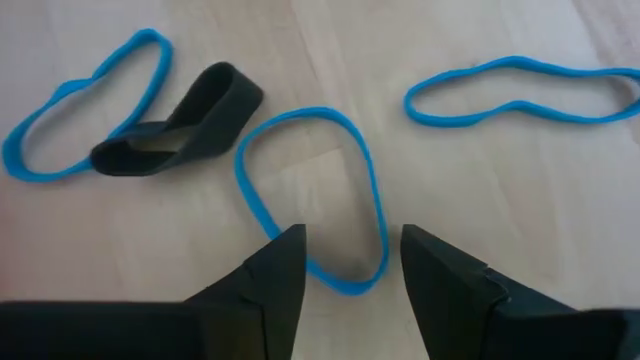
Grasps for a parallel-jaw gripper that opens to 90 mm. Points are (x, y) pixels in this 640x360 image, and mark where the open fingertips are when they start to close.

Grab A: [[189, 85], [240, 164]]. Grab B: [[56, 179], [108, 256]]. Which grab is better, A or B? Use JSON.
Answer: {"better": "A", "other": "misses"}

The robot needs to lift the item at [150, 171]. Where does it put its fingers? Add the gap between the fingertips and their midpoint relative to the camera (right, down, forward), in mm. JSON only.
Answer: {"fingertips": [[167, 95], [223, 186]], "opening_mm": 40, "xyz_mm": [-46, -15, 116]}

